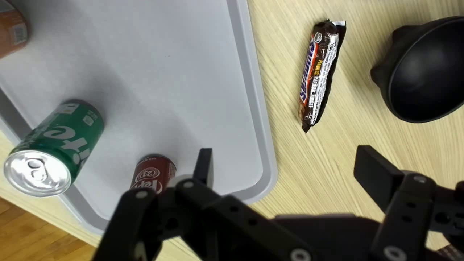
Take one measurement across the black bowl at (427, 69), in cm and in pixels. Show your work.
Real size ≈ 11.3 cm
Edges: (417, 25), (417, 123)
Size in pixels = 123 - 25 = 98 px
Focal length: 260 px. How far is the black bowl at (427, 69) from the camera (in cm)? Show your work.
Distance from the camera = focal length × real size / size in pixels = 260 × 11.3 / 98 = 30.0 cm
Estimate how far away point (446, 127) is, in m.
0.419
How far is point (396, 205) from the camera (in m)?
0.089
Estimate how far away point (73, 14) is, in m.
0.267
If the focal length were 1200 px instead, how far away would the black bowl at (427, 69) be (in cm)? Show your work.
Distance from the camera = focal length × real size / size in pixels = 1200 × 11.3 / 98 = 138.4 cm
